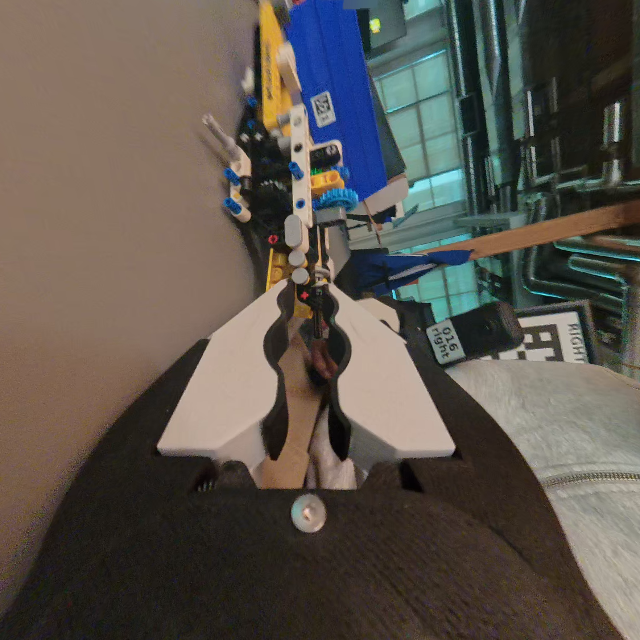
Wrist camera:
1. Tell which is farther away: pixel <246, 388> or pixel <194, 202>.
pixel <194, 202>
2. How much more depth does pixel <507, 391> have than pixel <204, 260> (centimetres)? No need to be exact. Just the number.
19
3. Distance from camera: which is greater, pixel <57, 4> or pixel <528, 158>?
pixel <528, 158>
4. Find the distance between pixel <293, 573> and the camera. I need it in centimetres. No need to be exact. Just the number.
4
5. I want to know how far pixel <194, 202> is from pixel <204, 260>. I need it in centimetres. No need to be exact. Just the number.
3
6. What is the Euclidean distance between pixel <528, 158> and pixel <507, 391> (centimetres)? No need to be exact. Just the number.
491
